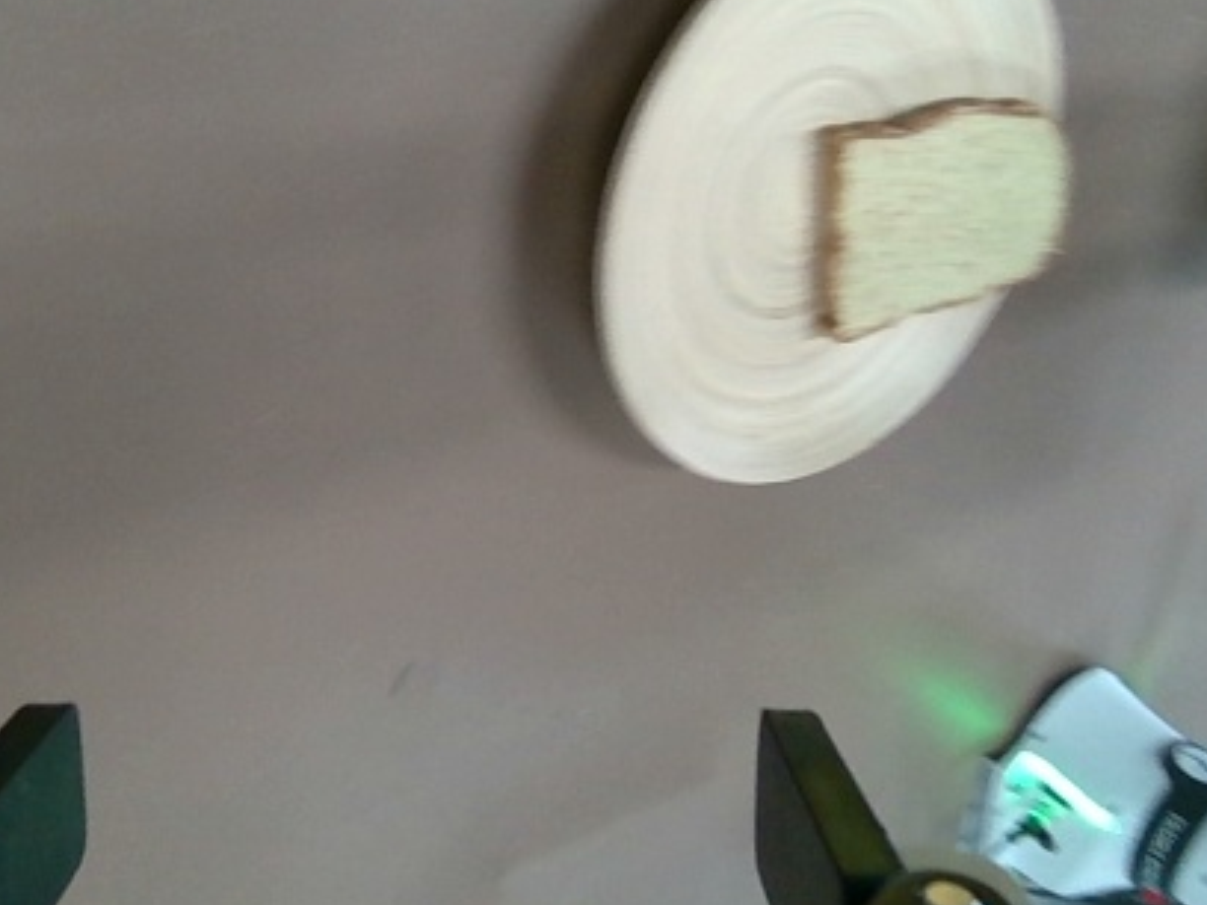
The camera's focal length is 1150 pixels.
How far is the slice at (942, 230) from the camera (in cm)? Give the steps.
Physical size ≈ 10.9 cm
Endpoints: (942, 104), (942, 306)
Apparent size = 306 - 104 = 202 px
Distance from the camera = focal length · physical size / apparent size = 1150 · 10.9 / 202 = 62.1 cm
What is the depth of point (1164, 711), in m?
1.166
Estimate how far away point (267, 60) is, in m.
0.427
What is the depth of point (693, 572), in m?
0.674
